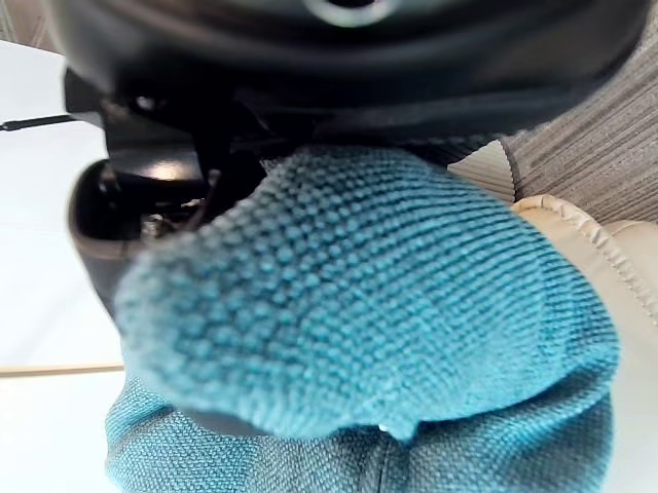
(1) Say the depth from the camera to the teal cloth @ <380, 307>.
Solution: 5.4 centimetres
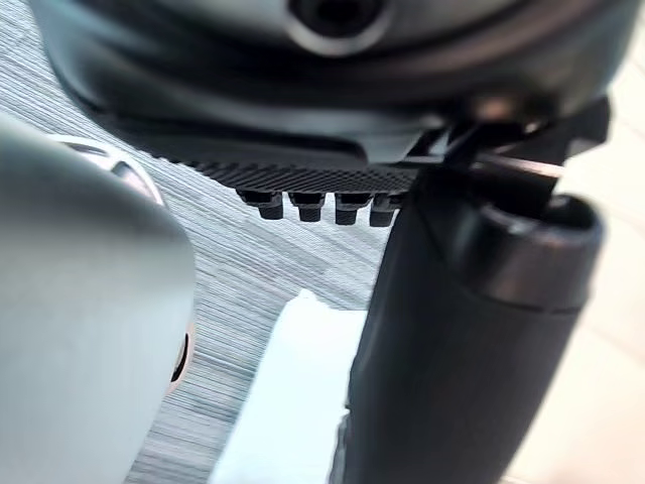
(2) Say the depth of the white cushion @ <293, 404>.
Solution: 43.6 centimetres
